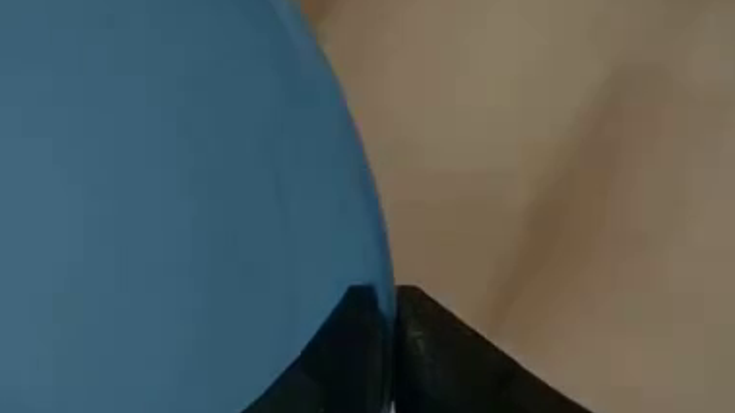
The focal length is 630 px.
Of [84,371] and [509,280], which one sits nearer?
[84,371]

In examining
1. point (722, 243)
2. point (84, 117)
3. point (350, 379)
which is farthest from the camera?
point (722, 243)

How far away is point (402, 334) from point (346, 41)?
18.3cm

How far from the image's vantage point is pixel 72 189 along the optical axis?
0.142 m

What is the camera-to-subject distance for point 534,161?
23.9 centimetres

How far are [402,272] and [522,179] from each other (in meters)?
0.058

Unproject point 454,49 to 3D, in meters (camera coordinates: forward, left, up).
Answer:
(0.245, -0.033, 0.061)

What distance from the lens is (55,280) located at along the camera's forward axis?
0.488 feet

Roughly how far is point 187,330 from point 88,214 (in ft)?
0.117

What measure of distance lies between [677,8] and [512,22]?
0.189 feet

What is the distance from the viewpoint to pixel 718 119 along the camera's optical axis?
9.01 inches

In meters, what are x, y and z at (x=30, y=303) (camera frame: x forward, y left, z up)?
(0.151, 0.084, -0.024)

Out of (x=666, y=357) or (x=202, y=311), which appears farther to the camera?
(x=666, y=357)

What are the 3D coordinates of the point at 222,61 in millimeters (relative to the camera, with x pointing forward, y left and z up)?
(124, 29, 29)

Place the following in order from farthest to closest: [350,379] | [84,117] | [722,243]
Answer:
[722,243] → [84,117] → [350,379]

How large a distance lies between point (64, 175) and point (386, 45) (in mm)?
144

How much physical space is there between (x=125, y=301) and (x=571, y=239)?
161 mm

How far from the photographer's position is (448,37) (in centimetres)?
24.5

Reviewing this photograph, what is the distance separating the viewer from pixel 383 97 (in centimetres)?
24.9

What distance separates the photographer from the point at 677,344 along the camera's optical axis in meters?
0.230

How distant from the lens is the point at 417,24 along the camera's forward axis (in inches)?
9.73

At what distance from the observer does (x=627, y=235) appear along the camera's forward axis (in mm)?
234

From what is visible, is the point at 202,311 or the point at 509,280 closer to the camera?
the point at 202,311
